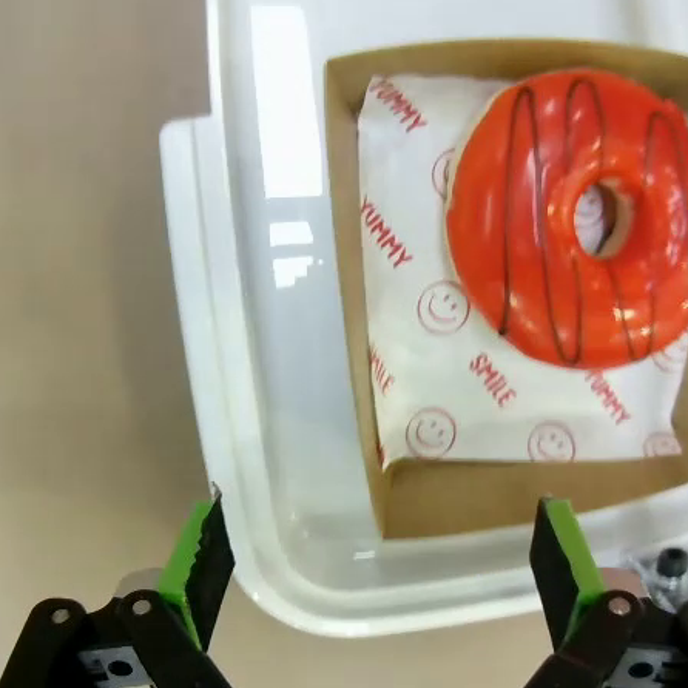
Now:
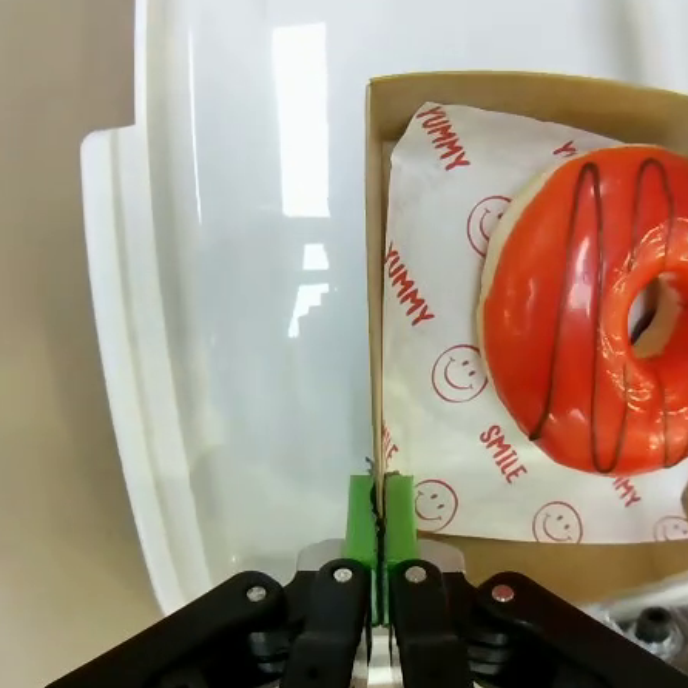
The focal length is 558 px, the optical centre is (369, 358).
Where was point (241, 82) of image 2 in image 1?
[306, 75]
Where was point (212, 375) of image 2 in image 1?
[281, 345]
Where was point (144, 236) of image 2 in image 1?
[222, 217]
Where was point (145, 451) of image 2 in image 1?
[223, 417]
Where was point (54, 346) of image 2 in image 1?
[117, 323]
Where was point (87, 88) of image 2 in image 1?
[147, 77]
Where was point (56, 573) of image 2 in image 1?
[112, 545]
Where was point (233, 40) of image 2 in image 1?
[297, 36]
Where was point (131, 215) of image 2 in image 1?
[209, 197]
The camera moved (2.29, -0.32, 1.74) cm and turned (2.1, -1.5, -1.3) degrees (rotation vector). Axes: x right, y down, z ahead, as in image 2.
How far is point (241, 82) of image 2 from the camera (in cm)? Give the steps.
In image 1: (306, 75)
Lens distortion: too large to triangulate
Depth ≈ 14.2 cm
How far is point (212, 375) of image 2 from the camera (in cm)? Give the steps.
In image 1: (281, 345)
Lens distortion: small
Corrected for the turn = (281, 345) rotated by (-2.1, 1.5, 1.3) degrees = (296, 364)
Shift in x = 296 - 212 = 84 px
Pixels from centre = 296 - 369 = -73 px
Depth = (focal length · move right - pixels from centre · move ahead) / shift = (558 · 2.29 - (-73) · 1.74) / 84 = (1277.82 - (-127.02)) / 84 = 1404.84 / 84 = 16.7 cm
